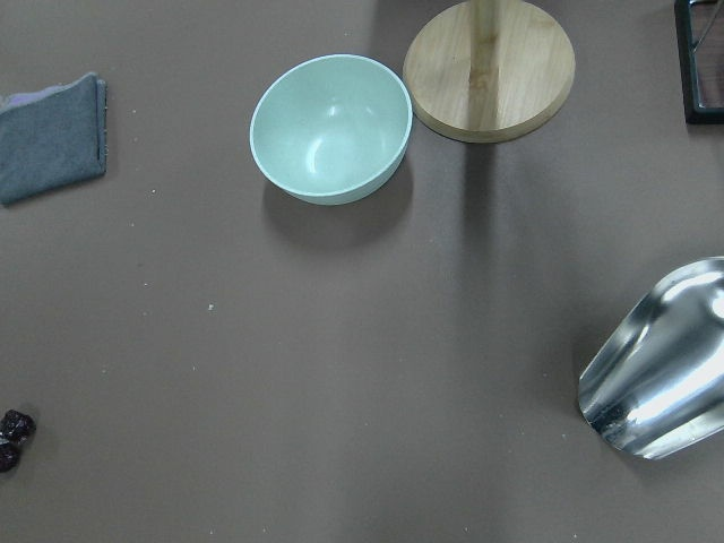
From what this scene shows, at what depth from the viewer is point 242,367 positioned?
425 millimetres

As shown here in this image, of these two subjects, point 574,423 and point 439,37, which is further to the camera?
point 439,37

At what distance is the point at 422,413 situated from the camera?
38.6 centimetres

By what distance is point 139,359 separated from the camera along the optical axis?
0.45 metres

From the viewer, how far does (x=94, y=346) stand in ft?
1.50

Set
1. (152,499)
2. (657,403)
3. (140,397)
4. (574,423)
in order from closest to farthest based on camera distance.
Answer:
(657,403)
(574,423)
(152,499)
(140,397)

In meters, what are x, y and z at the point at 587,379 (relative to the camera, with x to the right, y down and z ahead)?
(0.153, 0.075, 0.356)

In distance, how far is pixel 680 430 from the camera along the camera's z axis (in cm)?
33.1

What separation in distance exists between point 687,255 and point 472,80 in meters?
0.22

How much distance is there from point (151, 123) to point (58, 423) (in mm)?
295

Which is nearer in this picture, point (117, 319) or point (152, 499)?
point (152, 499)

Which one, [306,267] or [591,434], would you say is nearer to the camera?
[591,434]

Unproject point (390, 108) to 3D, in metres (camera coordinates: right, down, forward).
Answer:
(0.023, -0.136, 0.438)

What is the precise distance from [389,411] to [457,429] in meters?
0.05

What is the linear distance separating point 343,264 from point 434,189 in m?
0.10

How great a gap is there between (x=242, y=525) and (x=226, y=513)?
1.5cm

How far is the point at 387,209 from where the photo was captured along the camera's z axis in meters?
0.45

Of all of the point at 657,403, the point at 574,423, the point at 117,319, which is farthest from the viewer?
the point at 117,319

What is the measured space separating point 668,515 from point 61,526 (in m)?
0.44

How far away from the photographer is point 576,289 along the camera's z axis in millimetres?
394

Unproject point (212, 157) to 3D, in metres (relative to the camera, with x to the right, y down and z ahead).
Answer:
(-0.145, -0.107, 0.501)

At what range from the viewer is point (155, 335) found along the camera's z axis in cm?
45.0

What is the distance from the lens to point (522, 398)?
0.38m
